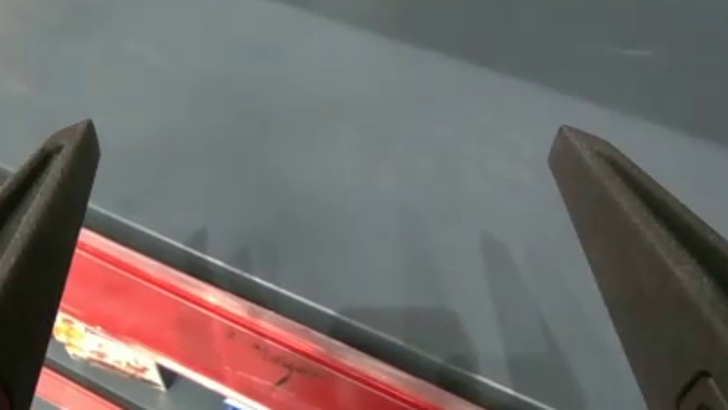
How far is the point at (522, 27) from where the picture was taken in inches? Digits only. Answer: 13.2
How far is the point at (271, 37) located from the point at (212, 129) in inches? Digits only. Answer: 2.8
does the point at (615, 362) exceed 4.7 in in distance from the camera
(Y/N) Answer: Y
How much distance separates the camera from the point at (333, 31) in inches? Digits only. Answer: 12.3
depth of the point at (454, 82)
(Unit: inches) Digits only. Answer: 12.0
